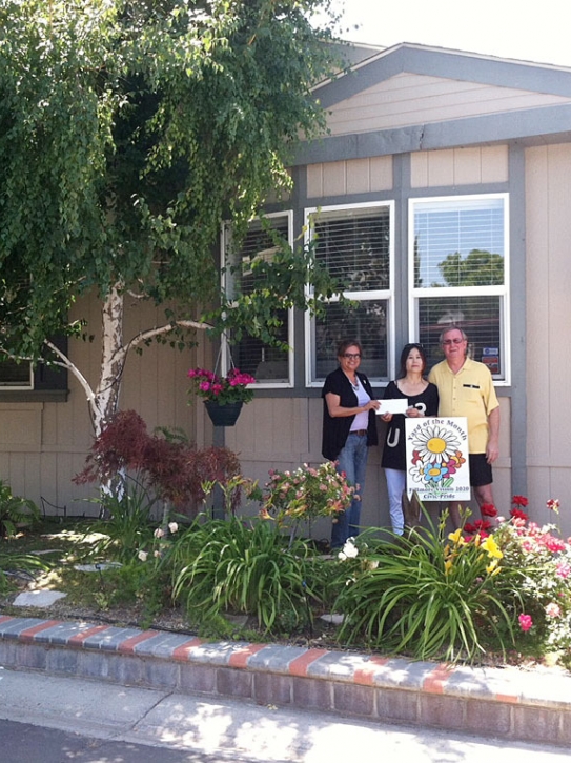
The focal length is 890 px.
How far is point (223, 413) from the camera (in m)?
7.457
